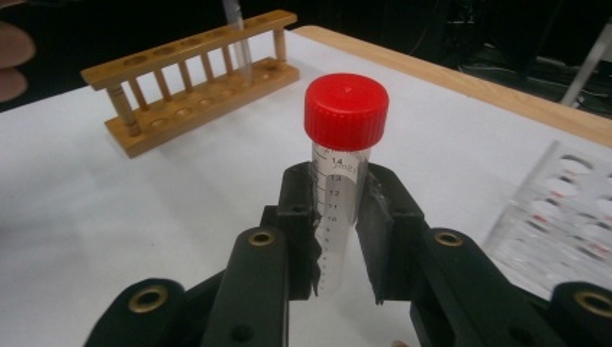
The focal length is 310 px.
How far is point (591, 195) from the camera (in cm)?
17.2
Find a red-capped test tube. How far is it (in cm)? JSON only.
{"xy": [347, 97], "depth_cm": 6.4}
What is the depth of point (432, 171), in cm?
29.2
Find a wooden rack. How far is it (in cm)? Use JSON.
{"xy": [145, 126], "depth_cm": 34.3}
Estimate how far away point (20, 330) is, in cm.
20.3
